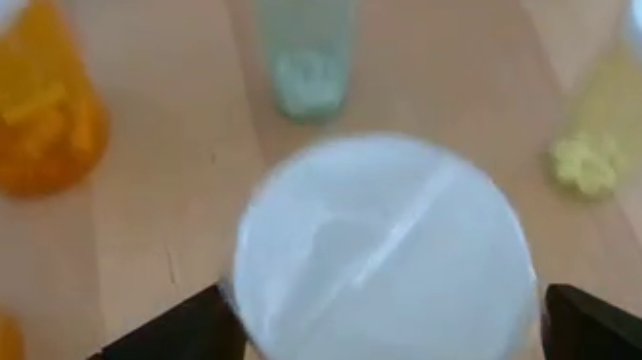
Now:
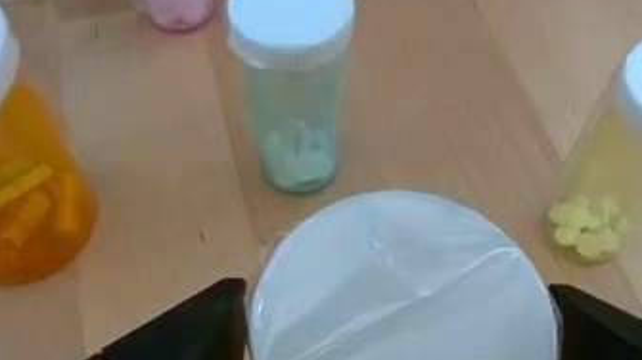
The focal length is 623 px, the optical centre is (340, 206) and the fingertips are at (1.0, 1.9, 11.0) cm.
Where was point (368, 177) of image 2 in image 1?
[376, 107]
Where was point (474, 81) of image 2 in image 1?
[484, 15]
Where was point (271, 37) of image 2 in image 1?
out of view
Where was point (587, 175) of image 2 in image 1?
[589, 110]
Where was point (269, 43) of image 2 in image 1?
out of view
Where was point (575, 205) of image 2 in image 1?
[577, 141]
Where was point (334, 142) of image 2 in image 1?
[343, 70]
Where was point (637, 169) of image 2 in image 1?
[638, 103]
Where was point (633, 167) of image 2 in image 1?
[635, 101]
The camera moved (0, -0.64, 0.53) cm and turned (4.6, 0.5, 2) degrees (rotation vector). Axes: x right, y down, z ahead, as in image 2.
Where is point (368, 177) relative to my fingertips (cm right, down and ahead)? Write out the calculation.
Same point in image 1: (376, 107)
Lens distortion: small
Without the rotation = (376, 107) rotated by (-4.6, -0.5, -2) degrees = (368, 157)
Parallax in y = 157 - 177 = -20 px
Pixels from centre = 157 - 206 = -49 px
Depth = (focal length * move down - pixels from centre * move ahead) / parallax = (623 * (-0.64) - (-49) * 0.53) / (-20) = (-398.72 - (-25.97)) / (-20) = -372.75 / (-20) = 18.6 cm
Right of the camera = (x - centre x) * depth / focal length = (368 - 340) * 18.6 / 623 = 0.8 cm
Down from the camera = (y - centre y) * depth / focal length = (177 - 206) * 18.6 / 623 = -0.9 cm
Offset = (right, down, depth) - fingertips = (0.8, -0.9, 18.6) - (1.0, 1.9, 11.0) = (-0.2, -2.8, 7.6) cm
If I closed now, would that point be between the fingertips? no
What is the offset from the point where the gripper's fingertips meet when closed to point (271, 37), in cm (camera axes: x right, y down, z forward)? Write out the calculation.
Same point in image 1: out of view, so can't triangulate
Depth by eye ≈ 13.1 cm
Right of the camera = (x - centre x) * depth / focal length = (271 - 340) * 13.1 / 623 = -1.5 cm
Down from the camera = (y - centre y) * depth / focal length = (37 - 206) * 13.1 / 623 = -3.6 cm
Offset = (right, down, depth) - fingertips = (-1.5, -3.6, 13.1) - (1.0, 1.9, 11.0) = (-2.5, -5.5, 2.1) cm
If I closed now, would that point be between the fingertips? no
